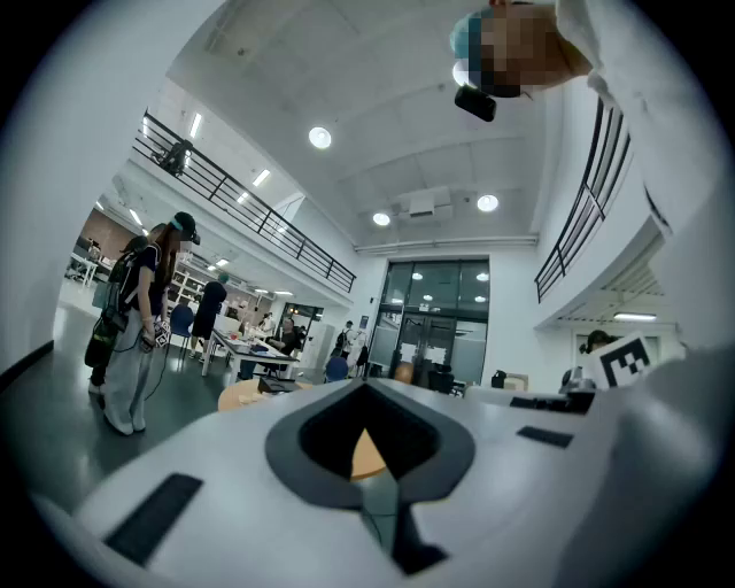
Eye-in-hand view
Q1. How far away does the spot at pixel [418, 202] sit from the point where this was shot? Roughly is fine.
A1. about 158 inches

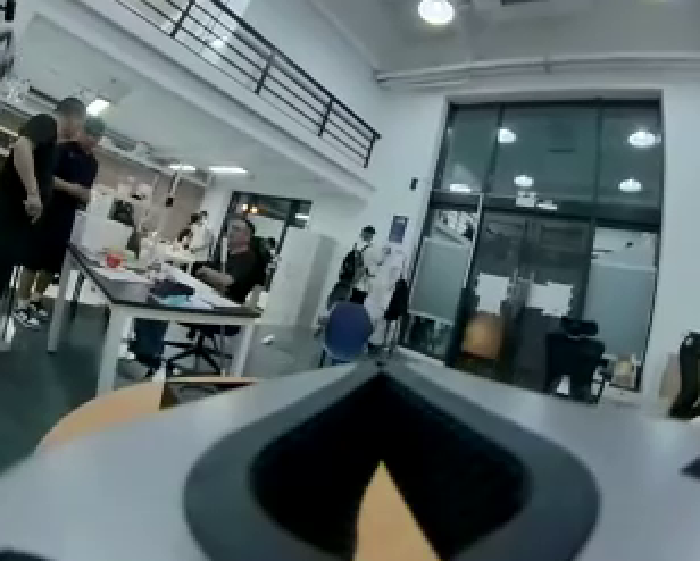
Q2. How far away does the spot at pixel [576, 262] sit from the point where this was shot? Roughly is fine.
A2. about 154 inches

